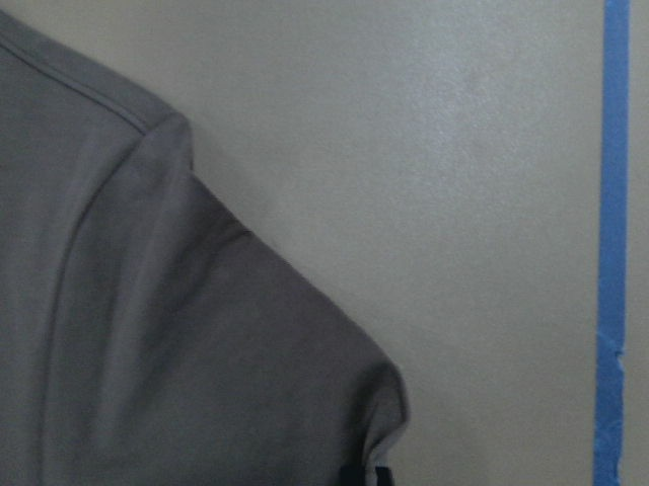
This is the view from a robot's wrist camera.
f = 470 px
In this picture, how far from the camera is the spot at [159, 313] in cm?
around 18.5cm
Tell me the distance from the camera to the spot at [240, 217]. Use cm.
around 19.3cm
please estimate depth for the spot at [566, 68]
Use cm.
around 19.8cm
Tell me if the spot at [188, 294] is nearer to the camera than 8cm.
no
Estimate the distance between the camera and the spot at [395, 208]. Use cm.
around 19.1cm
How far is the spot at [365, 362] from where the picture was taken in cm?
around 17.5cm
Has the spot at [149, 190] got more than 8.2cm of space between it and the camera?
yes
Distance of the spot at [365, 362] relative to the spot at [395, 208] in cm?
around 6.3cm
